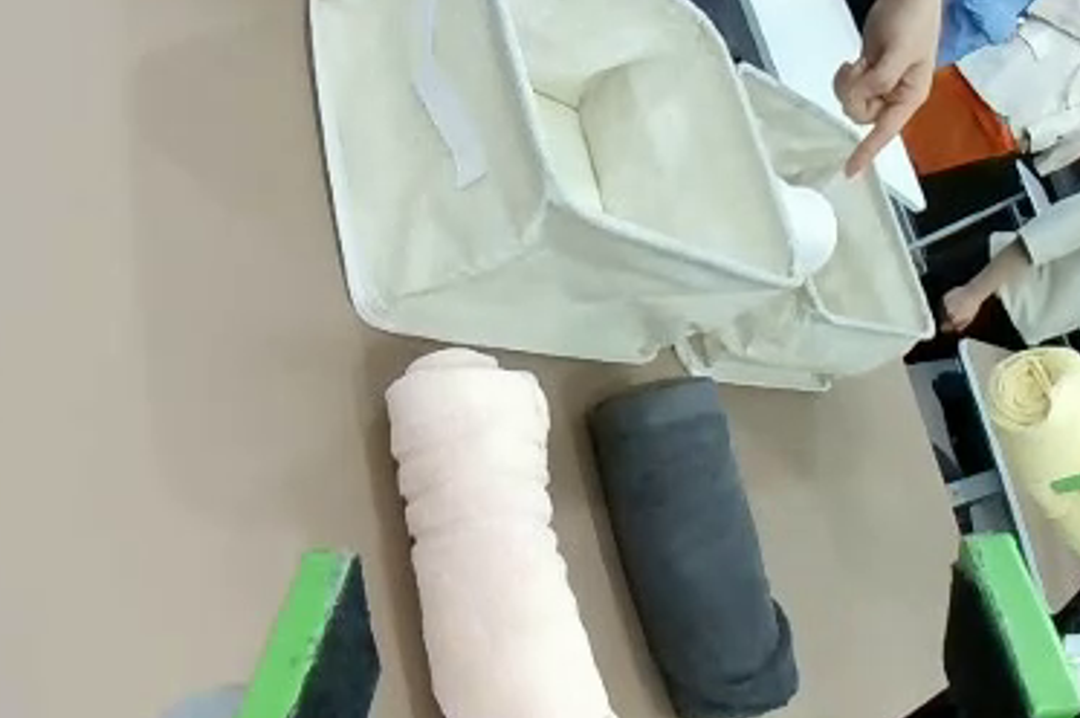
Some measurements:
Operator: Want the dark grey towel at (x=716, y=626) farther from the image centre? Push it from which side, left or right?
Robot: left
Operator: Would the dark grey towel at (x=716, y=626) be on the left or right hand side of a person facing the camera head-on?
Robot: left
